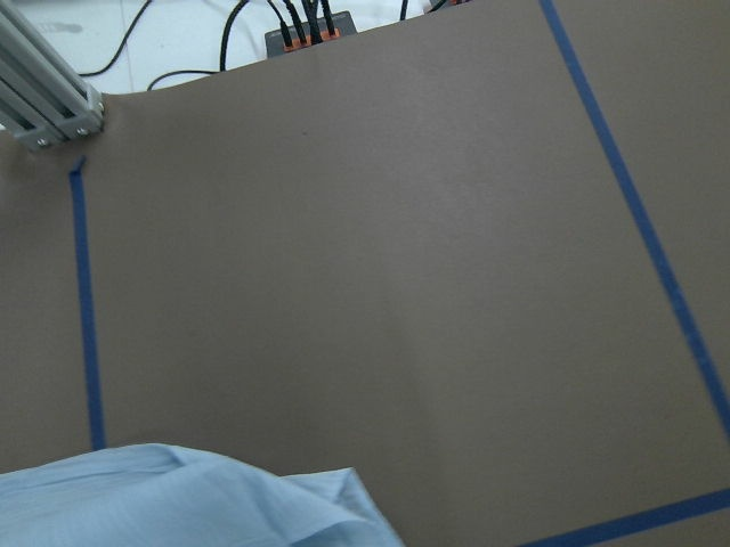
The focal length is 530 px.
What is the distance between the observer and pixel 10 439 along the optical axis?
0.361 m

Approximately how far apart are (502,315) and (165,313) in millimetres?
237

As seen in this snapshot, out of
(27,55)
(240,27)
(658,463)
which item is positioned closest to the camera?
(658,463)

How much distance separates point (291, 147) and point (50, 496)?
0.965ft

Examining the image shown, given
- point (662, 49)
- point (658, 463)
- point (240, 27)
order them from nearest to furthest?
point (658, 463) < point (662, 49) < point (240, 27)

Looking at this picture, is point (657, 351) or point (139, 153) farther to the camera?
point (139, 153)

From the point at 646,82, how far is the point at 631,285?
0.534ft

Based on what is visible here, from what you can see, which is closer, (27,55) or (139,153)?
(27,55)

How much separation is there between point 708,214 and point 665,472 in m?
0.176

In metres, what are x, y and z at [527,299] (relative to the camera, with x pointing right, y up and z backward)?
(0.109, -0.019, -0.358)

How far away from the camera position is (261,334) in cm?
36.8

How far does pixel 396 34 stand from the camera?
1.421 ft

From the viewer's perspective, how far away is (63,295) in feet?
1.280

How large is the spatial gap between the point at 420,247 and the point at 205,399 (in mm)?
181

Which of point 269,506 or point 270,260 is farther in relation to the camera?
point 270,260

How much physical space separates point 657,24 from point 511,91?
130mm

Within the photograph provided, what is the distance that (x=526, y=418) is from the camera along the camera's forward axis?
1.098 feet

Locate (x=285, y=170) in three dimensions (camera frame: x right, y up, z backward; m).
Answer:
(-0.062, 0.078, -0.405)

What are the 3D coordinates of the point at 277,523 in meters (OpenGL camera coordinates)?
(-0.055, -0.156, -0.325)

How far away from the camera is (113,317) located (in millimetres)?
381

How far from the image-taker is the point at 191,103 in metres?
0.431

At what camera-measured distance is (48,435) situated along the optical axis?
36.0 centimetres

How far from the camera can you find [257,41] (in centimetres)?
56.9
